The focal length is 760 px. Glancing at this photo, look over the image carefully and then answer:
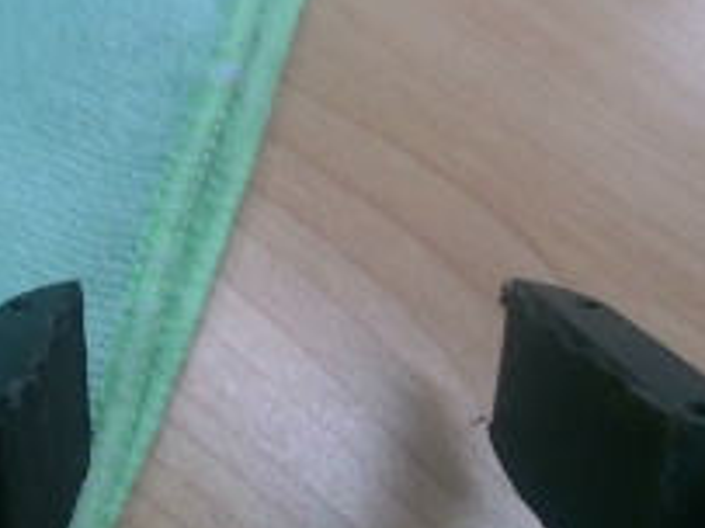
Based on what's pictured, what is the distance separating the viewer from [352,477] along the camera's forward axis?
116 mm

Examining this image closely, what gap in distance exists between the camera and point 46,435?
0.073 m

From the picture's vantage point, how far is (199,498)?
4.31 inches

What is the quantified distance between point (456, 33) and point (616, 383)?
10.0 centimetres

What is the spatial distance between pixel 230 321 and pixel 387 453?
0.032 meters

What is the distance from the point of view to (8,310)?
82 millimetres

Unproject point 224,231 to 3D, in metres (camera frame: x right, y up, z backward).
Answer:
(-0.022, 0.006, -0.129)

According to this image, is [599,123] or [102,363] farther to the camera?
[599,123]

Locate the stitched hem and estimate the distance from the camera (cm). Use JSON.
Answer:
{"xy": [217, 203], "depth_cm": 13.1}

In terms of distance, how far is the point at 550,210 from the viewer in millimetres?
145

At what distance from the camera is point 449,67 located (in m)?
0.154

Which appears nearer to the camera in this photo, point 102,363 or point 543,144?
point 102,363

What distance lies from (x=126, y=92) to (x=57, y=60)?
0.015m

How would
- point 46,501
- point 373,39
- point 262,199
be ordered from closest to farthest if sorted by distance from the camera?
1. point 46,501
2. point 262,199
3. point 373,39

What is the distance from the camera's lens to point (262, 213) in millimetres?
132

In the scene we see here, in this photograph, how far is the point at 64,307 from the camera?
0.276 feet

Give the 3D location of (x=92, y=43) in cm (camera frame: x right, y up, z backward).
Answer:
(-4.9, 4.2, -13.8)

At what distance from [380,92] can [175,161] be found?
0.042 m
